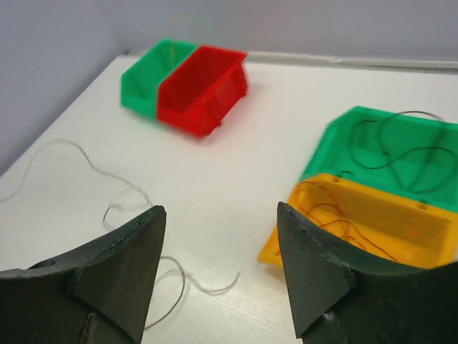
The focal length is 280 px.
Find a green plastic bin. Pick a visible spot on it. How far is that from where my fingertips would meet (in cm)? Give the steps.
Where the fingertips would meet: pixel (220, 210), depth ≈ 14.9 cm
Green plastic bin: pixel (140, 82), depth ≈ 63.0 cm
Forward = object depth − fingertip depth = 63.0 − 14.9 = 48.1 cm
Right of the fingertips ≈ -19.5 cm
Down from the fingertips ≈ -22.5 cm
Straight-line distance = √(forward² + right² + down²) = √(48.1² + (-19.5)² + (-22.5)²) = 56.6 cm
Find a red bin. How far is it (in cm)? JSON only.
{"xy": [197, 94], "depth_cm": 61.1}
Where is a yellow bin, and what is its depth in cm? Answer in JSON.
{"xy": [404, 231], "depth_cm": 32.7}
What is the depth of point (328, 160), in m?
0.408
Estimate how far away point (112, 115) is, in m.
0.671
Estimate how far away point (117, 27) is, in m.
0.810
